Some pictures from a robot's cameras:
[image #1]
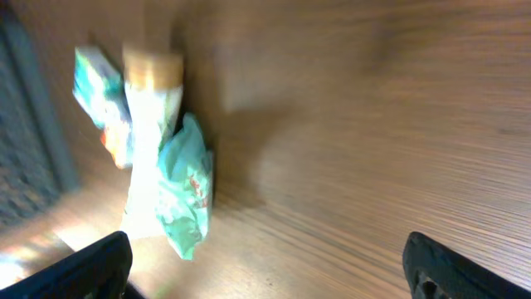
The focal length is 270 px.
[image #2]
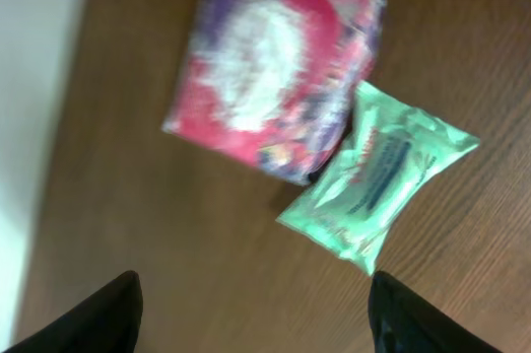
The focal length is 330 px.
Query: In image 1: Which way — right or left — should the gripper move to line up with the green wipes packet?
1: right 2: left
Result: 2
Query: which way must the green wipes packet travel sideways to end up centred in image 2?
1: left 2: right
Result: 1
